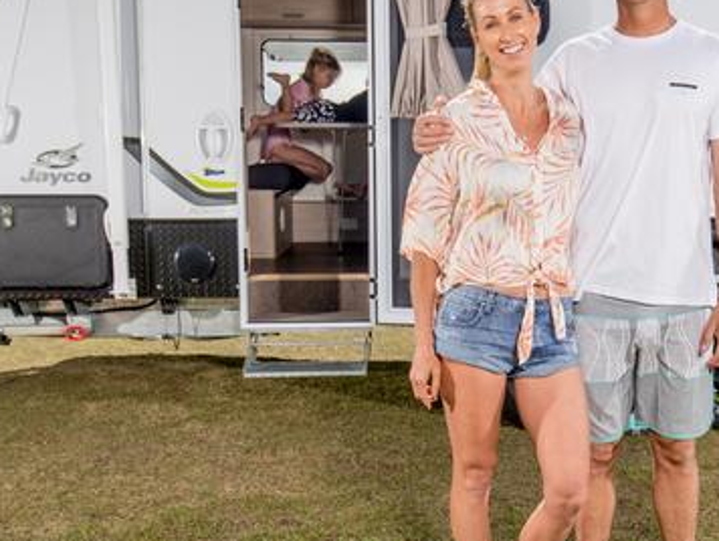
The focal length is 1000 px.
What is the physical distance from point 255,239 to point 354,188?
1514mm

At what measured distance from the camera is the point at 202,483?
459 centimetres

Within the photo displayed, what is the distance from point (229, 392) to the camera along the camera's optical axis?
6387mm

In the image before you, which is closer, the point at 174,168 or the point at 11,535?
the point at 11,535

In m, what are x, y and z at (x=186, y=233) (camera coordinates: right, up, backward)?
(-0.87, 0.19, -5.14)

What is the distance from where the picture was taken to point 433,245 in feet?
8.62

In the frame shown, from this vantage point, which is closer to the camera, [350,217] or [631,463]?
[631,463]

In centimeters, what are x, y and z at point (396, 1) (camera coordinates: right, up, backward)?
(19, 134, -502)

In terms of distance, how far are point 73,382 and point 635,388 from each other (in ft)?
15.7

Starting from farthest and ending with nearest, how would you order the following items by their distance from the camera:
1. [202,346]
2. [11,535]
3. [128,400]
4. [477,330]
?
[202,346] > [128,400] > [11,535] > [477,330]

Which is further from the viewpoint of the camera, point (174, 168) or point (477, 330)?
point (174, 168)

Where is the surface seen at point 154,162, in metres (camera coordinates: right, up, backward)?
(-1.03, 0.54, -5.11)

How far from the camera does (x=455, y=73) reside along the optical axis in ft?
16.5

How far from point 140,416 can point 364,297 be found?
4.87 ft

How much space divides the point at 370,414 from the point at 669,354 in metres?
3.20

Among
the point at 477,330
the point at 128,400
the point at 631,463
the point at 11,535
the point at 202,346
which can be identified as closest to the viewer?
the point at 477,330

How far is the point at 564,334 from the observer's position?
2.59 m

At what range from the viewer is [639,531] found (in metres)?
3.86

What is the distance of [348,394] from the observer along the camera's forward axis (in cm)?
621

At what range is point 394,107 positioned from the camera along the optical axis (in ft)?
16.6

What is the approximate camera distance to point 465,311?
256 cm

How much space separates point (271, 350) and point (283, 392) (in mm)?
1335

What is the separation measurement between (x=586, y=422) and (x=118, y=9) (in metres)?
3.41
